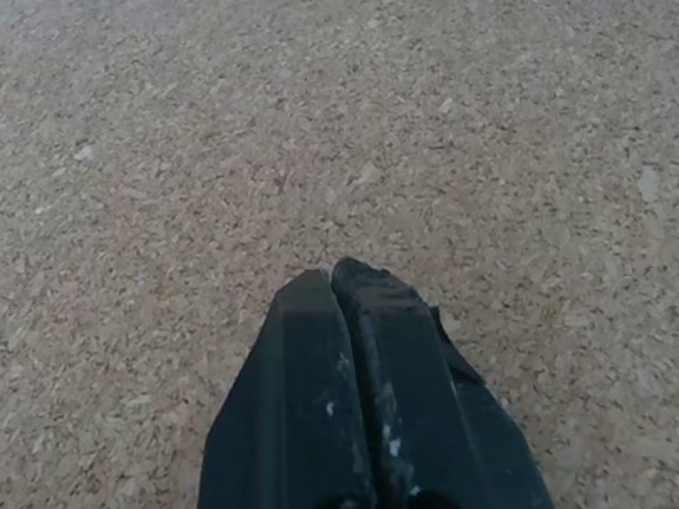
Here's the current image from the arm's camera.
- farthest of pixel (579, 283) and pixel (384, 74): Pixel (384, 74).
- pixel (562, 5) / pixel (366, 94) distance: 0.055 m.
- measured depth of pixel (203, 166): 0.131 m.
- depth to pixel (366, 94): 0.141 m.
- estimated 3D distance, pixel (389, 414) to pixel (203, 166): 0.080 m.
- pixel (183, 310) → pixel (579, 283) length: 0.064 m.
